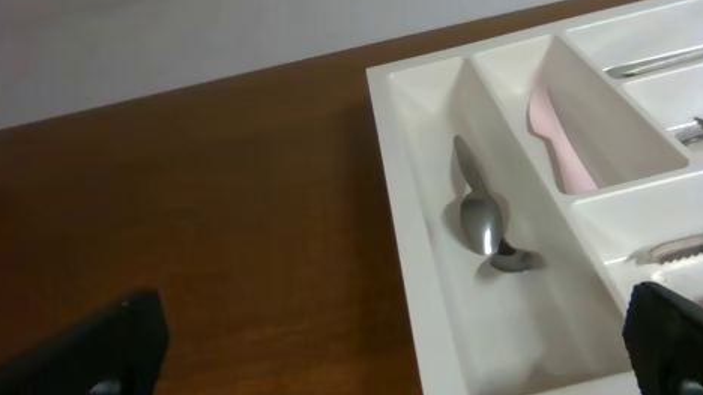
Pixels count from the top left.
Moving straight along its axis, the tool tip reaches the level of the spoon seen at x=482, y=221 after 188 millimeters.
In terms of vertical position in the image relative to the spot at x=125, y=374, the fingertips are further up.
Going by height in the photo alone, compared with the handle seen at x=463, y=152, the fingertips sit lower.
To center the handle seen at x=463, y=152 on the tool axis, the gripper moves 52 millimeters to the right and 111 millimeters down.
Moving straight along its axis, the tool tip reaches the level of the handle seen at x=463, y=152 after 278 millimeters.
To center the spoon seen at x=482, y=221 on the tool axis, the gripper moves 54 millimeters to the right and 114 millimeters down.
